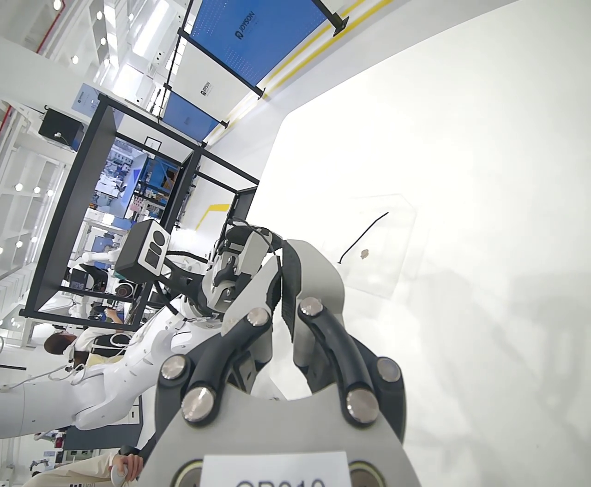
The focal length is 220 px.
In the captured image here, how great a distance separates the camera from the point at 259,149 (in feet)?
8.336

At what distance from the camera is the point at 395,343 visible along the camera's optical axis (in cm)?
23.8

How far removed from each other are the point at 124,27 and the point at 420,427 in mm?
6033

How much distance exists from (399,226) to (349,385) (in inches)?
10.18

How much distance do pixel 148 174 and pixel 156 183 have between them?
0.591 feet

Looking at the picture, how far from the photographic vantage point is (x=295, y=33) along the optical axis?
7.465 ft

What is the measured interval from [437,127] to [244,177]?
3.104 ft

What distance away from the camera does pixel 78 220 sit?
2.804 feet

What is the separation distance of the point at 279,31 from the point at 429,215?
3156 millimetres

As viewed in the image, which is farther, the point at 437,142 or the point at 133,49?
the point at 133,49

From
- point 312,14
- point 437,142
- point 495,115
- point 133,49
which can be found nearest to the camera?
point 495,115

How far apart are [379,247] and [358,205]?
0.082 metres

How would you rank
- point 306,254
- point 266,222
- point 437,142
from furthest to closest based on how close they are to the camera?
point 266,222, point 437,142, point 306,254

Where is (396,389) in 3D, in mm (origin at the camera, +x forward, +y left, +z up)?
(64, -33, -40)

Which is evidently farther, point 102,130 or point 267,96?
point 267,96

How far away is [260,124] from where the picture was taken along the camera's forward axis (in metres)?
2.817

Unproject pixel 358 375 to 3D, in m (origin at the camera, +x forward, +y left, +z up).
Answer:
(0.063, -0.022, -0.036)

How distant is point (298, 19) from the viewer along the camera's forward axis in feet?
6.925

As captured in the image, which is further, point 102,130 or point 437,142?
point 102,130

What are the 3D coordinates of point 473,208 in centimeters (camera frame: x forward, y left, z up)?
(21.6, -19.8, 4.3)

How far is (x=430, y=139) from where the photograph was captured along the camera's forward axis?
276 mm

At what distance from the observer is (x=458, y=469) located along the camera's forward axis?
16.6 centimetres

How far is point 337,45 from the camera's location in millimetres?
1942
